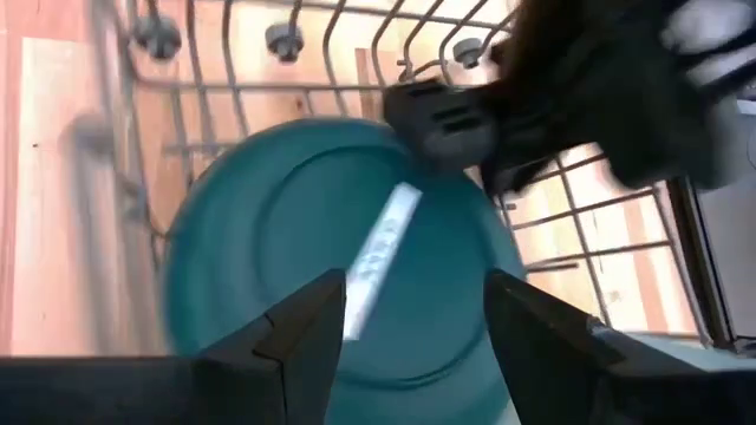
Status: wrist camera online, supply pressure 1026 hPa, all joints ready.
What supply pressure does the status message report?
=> 1026 hPa
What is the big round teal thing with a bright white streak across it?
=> A plate
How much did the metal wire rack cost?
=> Can't tell from the photo.
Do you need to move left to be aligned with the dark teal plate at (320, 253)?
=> yes
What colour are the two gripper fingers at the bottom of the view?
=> Black
